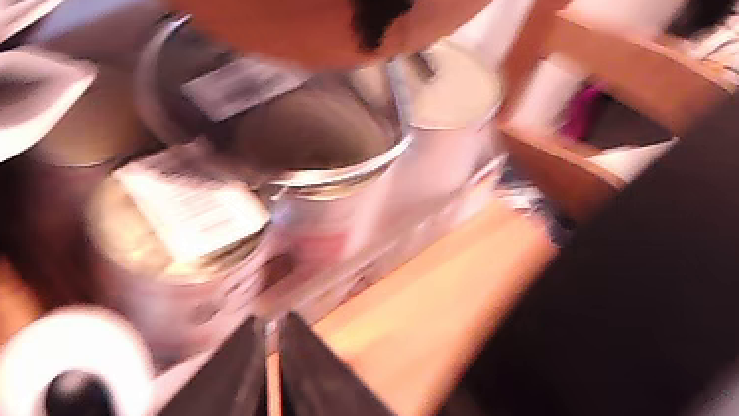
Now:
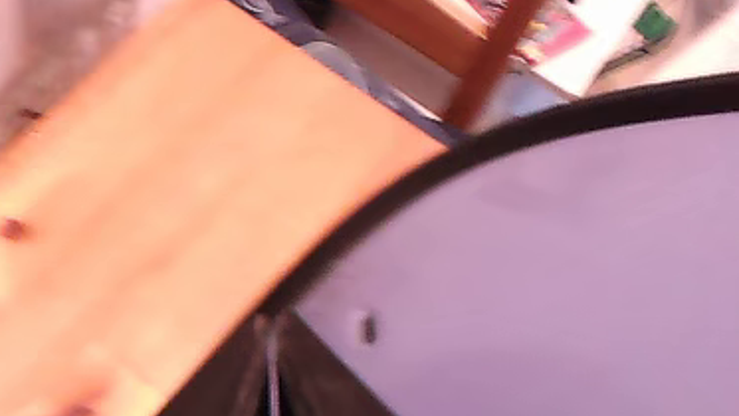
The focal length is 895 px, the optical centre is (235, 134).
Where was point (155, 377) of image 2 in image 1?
out of view
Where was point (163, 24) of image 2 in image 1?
[473, 232]
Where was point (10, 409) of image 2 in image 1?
out of view
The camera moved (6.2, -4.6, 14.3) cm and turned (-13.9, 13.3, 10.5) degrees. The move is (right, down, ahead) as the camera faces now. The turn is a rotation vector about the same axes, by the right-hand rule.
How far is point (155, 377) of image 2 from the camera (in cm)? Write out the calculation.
Same point in image 1: out of view, so can't triangulate
Estimated depth ≈ 44.4 cm
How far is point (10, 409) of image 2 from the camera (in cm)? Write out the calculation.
Same point in image 1: out of view, so can't triangulate
Estimated depth ≈ 42.2 cm
